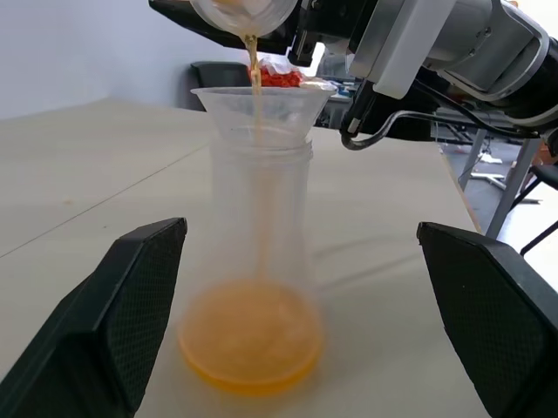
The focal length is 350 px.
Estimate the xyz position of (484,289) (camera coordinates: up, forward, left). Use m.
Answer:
(-0.016, 0.070, -0.042)

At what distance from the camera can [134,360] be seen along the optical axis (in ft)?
0.214

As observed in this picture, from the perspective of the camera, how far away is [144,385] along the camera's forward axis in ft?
0.233

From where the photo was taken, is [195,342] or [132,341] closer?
[132,341]

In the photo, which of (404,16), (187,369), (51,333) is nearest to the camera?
(51,333)

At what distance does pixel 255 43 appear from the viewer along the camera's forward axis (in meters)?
0.161

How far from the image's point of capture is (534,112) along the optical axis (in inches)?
9.24

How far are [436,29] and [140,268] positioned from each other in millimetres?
138

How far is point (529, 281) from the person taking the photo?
6.3 centimetres

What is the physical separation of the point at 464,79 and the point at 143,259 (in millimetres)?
230

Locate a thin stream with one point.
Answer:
[254,64]

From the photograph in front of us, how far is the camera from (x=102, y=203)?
0.365m

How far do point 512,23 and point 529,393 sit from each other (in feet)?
0.705

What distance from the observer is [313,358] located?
20.0 centimetres

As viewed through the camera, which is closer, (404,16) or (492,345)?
(492,345)

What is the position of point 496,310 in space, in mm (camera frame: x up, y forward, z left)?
(-20, 66, -42)

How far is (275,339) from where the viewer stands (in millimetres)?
204

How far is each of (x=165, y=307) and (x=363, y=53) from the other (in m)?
0.131
